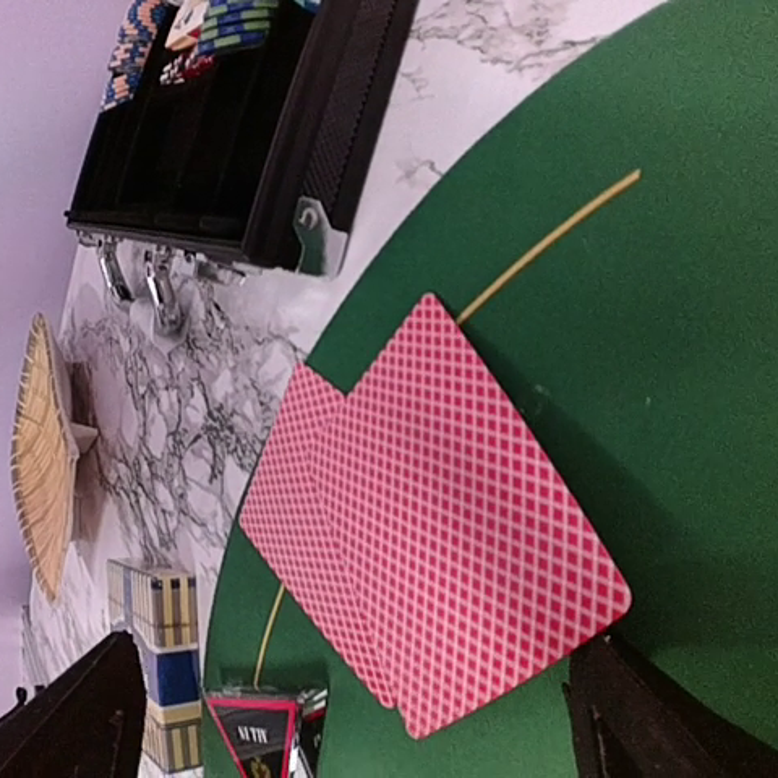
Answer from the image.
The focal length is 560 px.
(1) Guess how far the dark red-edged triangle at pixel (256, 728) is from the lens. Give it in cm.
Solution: 15.5 centimetres
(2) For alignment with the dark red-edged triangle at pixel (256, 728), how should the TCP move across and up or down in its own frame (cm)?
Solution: 3.2 centimetres left, 8.0 centimetres down
